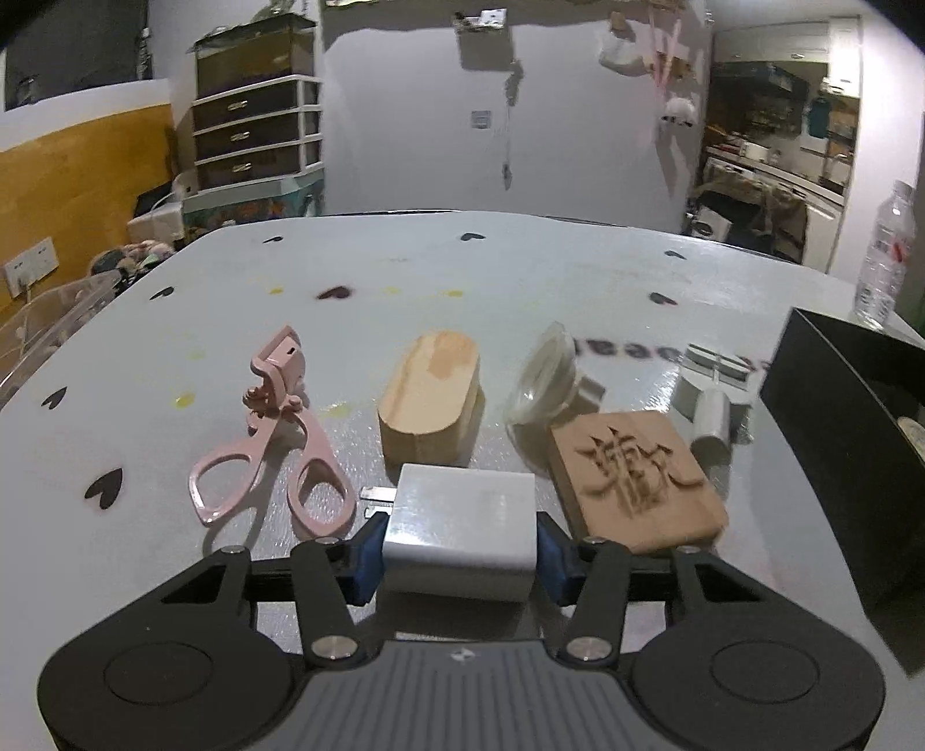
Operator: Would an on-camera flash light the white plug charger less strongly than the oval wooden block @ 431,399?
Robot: no
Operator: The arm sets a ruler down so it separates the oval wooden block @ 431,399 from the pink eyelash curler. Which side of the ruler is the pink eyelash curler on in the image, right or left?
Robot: left
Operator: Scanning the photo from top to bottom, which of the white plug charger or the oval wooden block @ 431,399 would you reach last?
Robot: the white plug charger
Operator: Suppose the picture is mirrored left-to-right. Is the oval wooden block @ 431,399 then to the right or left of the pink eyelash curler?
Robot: left
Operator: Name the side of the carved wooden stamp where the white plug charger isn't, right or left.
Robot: right
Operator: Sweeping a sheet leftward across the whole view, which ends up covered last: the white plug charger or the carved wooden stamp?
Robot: the white plug charger
